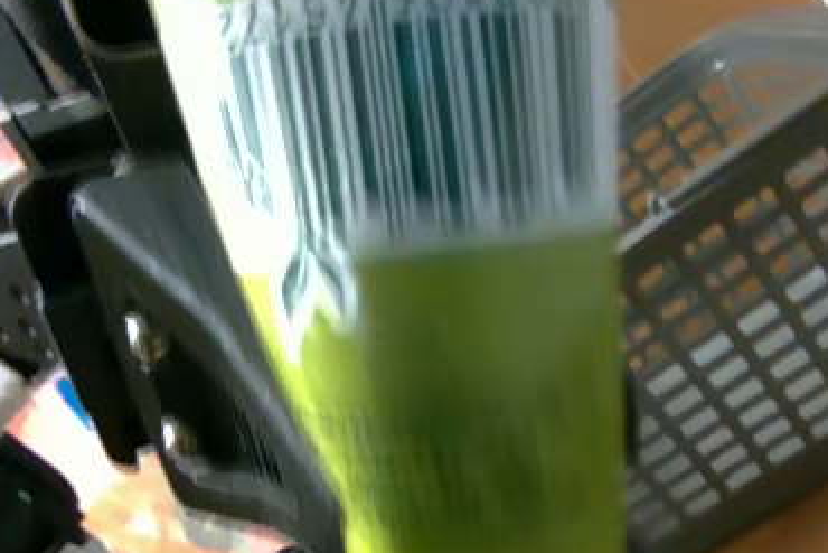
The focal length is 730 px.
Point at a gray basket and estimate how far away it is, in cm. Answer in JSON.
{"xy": [788, 303], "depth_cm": 47.4}
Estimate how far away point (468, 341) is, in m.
0.061
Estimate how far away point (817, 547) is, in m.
0.516
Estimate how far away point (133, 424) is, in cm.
15.8
